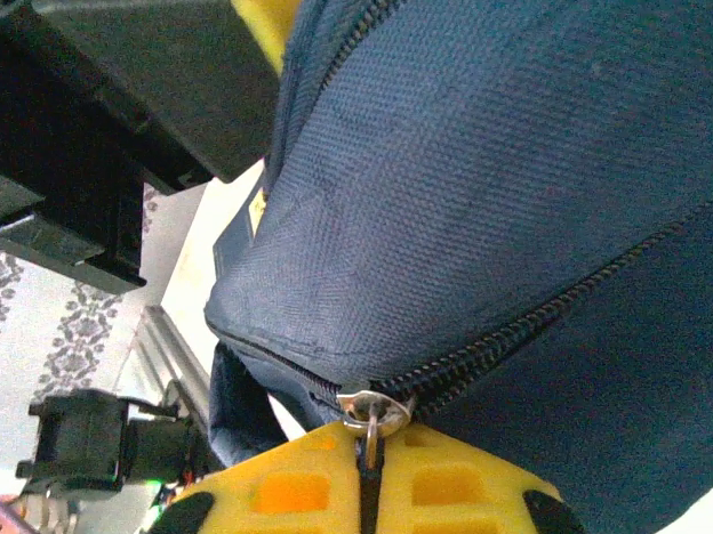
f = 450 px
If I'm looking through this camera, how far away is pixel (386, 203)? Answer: ~6.7cm
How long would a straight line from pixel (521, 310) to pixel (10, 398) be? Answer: ~79.8cm
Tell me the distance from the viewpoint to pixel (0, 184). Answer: ~8.9cm
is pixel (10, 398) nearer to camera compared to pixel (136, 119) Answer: No
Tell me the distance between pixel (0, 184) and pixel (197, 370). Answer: ~46.5cm
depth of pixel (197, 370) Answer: ~51.9cm
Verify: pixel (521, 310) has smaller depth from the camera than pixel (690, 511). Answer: Yes
